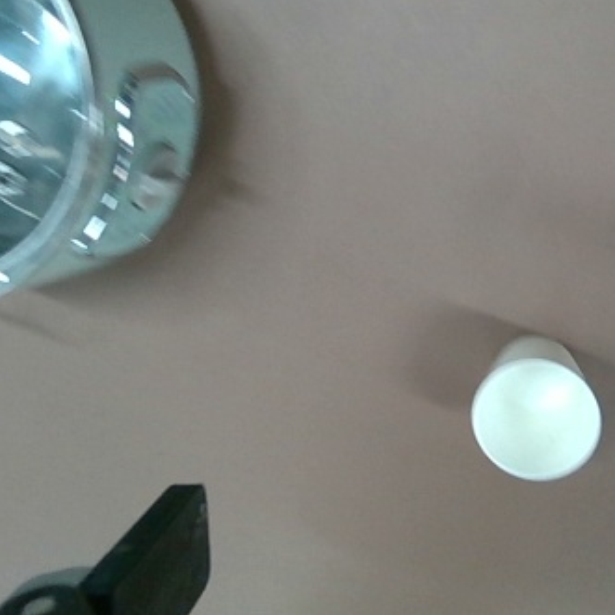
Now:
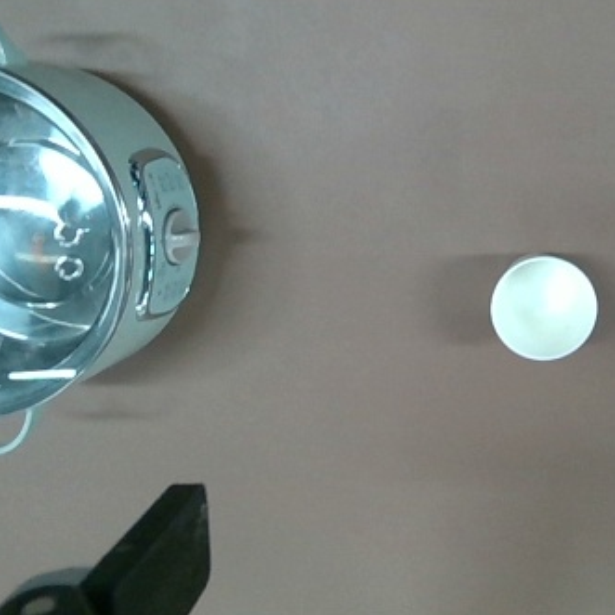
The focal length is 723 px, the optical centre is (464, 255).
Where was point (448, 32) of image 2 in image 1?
[554, 57]
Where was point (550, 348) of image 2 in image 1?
[526, 460]
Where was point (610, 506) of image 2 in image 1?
out of view
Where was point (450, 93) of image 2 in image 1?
[528, 126]
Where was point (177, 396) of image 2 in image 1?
[103, 331]
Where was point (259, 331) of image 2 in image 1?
[216, 299]
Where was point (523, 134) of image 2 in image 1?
[590, 204]
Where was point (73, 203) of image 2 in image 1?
[55, 86]
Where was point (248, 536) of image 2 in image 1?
[126, 503]
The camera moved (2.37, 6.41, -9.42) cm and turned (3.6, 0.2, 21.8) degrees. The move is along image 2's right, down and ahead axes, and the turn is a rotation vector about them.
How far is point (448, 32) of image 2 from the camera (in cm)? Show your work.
Match in image 1: (554, 57)
Lens distortion: small
Without the rotation = (554, 57) rotated by (-3.6, -0.2, -21.8) degrees = (480, 86)
Shift in y = 86 − 32 = 54 px
Pixels from centre = 86 − 255 = -169 px
Depth = (focal length × move down − pixels from centre × move ahead) / shift = (723 × 6.41 − (-169) × (-9.42)) / 54 = (4634.43 − 1591.98) / 54 = 3042.45 / 54 = 56.3 cm
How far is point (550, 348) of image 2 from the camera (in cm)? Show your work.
Match in image 1: (526, 460)
Lens distortion: small
Without the rotation = (526, 460) rotated by (-3.6, -0.2, -21.8) degrees = (606, 471)
Shift in y = 471 − 348 = 123 px
Pixels from centre = 471 − 255 = 216 px
Depth = (focal length × move down − pixels from centre × move ahead) / shift = (723 × 6.41 − 216 × (-9.42)) / 123 = (4634.43 − (-2034.72)) / 123 = 6669.15 / 123 = 54.2 cm
